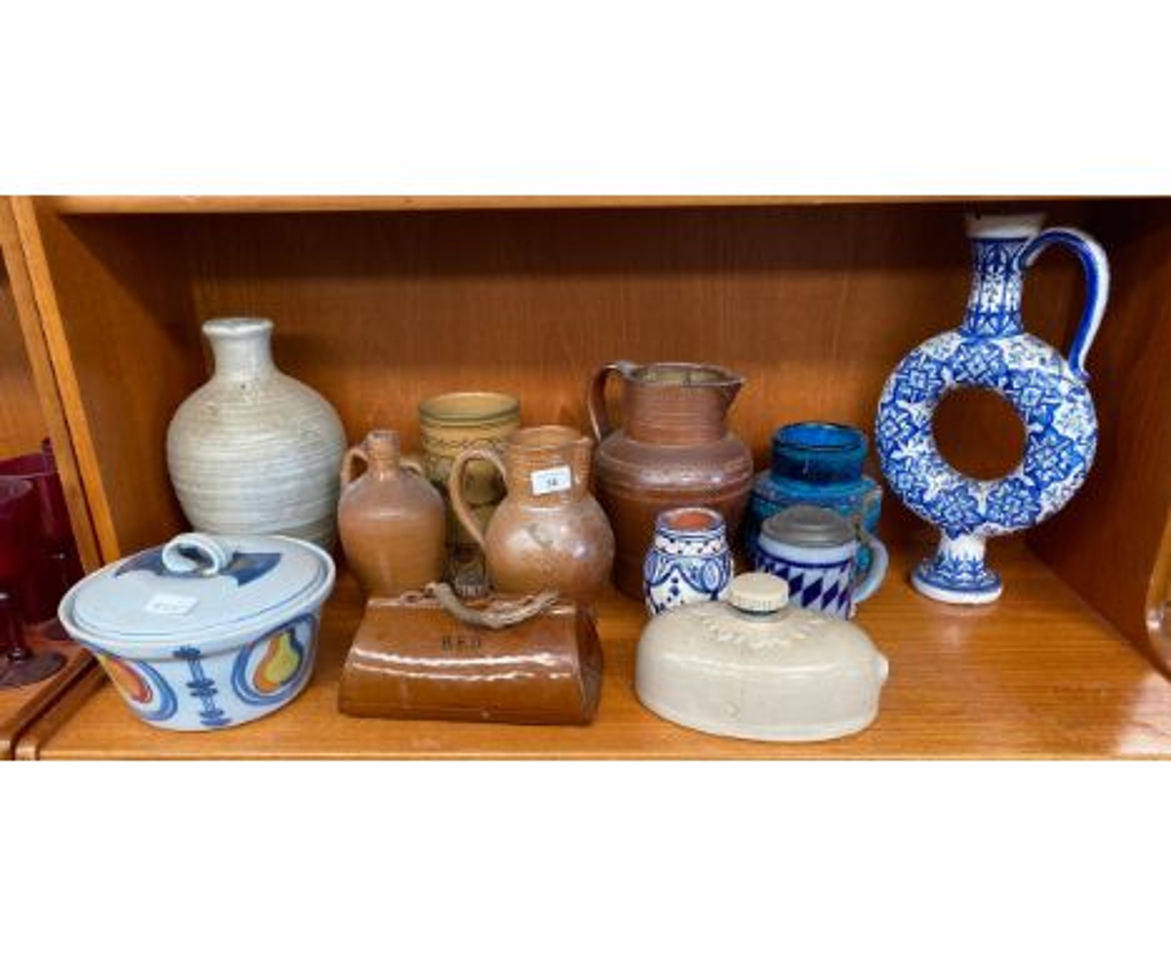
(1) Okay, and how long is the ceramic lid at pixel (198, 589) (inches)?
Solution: 9.0 inches
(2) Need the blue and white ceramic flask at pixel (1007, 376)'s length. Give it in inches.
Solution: 14.4 inches
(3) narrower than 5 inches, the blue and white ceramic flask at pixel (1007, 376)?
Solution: No
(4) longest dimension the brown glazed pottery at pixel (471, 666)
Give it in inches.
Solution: 8.4 inches
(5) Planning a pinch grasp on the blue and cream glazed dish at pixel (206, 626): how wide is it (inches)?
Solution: 8.1 inches
